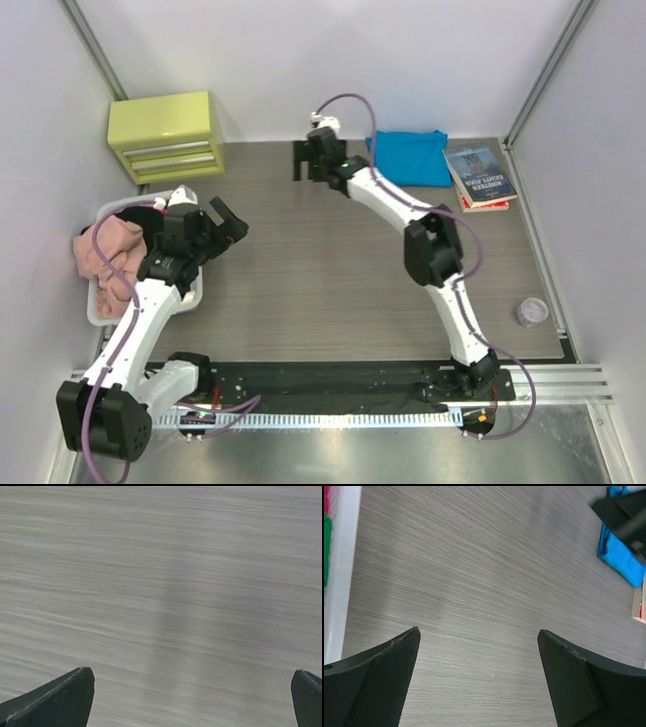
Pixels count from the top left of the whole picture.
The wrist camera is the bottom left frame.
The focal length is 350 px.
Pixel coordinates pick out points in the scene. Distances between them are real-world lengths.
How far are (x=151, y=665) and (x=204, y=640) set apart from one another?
0.148 ft

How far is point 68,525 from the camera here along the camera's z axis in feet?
1.016

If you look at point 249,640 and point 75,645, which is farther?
point 75,645

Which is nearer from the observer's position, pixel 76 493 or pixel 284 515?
pixel 284 515

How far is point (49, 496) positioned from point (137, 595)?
12.4 cm

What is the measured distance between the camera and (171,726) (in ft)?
0.837

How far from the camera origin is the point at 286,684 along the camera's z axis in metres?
0.236

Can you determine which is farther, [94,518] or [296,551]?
[94,518]

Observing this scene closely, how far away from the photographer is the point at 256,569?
10.09 inches

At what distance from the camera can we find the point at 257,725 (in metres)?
0.237

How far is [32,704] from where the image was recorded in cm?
10.2

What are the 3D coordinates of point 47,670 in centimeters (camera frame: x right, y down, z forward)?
(-9.3, 5.3, 29.3)

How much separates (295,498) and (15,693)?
274 mm

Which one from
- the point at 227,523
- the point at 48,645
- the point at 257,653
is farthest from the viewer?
the point at 48,645

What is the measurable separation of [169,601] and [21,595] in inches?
5.19

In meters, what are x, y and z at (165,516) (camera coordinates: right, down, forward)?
(0.004, -0.072, 0.285)

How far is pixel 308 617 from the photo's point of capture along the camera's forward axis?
0.786ft

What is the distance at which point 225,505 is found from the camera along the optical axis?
0.891 feet

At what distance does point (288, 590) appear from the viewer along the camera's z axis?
247mm

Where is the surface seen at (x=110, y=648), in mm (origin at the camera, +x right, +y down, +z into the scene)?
(-40, 34, 280)

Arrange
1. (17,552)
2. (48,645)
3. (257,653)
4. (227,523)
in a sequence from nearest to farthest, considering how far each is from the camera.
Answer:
(257,653), (227,523), (48,645), (17,552)

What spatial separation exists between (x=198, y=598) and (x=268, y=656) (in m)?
0.068

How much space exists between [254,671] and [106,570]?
14.4 centimetres
